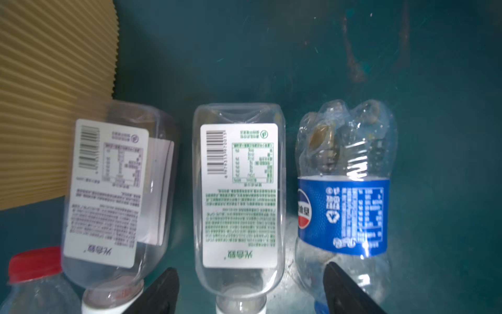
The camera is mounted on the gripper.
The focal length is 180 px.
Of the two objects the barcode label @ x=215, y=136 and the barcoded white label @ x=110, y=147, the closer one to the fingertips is the barcode label.
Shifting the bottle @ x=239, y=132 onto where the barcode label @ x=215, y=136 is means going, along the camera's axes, 1.6 cm left, 0.2 cm down and 0.1 cm forward.
